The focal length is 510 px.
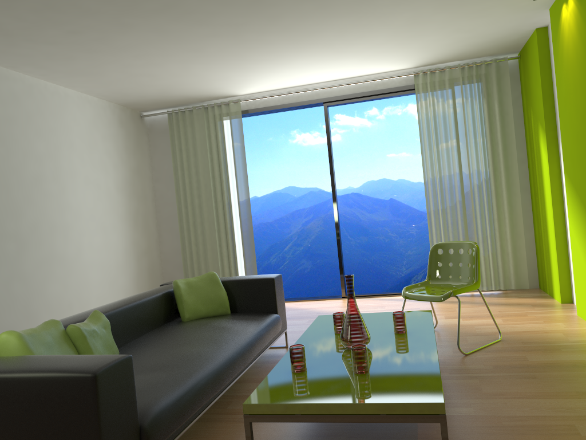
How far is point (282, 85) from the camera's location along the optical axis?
6.04 m

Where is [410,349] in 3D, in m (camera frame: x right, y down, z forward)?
(0.61, 0.67, 2.65)

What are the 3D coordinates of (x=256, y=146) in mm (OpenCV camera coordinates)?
(-882, -1771, 12319)

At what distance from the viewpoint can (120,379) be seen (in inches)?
75.8

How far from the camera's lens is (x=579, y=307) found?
14.1ft

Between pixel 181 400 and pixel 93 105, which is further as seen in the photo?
pixel 93 105

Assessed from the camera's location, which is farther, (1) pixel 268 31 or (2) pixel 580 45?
(1) pixel 268 31

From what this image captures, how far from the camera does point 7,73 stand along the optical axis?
4.50 meters

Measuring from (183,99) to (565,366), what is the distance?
4961 millimetres

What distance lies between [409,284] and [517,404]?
9641 mm

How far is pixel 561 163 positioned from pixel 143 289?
4872 mm

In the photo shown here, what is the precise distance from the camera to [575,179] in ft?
13.4

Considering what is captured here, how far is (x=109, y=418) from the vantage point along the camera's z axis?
1.84 m

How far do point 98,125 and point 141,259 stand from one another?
171 cm

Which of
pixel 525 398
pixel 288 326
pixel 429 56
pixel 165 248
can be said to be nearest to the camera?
pixel 525 398

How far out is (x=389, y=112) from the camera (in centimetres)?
1211

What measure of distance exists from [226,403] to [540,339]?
2353 mm

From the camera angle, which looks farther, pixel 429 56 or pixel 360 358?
pixel 429 56

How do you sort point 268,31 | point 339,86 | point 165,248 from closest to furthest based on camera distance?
point 268,31
point 339,86
point 165,248

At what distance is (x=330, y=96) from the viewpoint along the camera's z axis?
6209mm

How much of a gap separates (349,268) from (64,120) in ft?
27.6

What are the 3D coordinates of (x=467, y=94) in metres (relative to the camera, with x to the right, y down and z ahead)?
(1.96, -1.41, 5.71)

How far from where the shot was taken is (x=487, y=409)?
263cm
